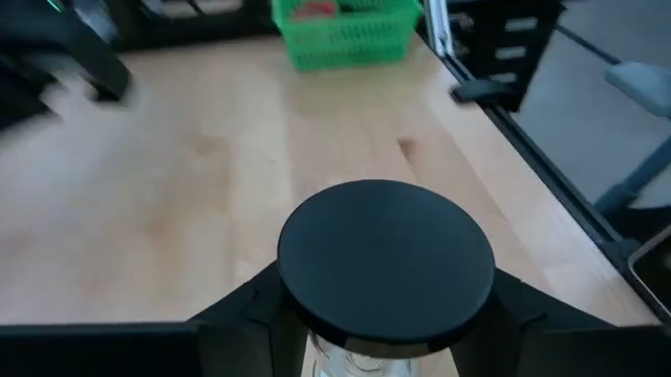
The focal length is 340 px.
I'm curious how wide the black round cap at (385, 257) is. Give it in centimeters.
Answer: I'd say 4.5 cm.
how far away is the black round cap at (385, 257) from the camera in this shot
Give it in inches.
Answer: That's 2.9 in.
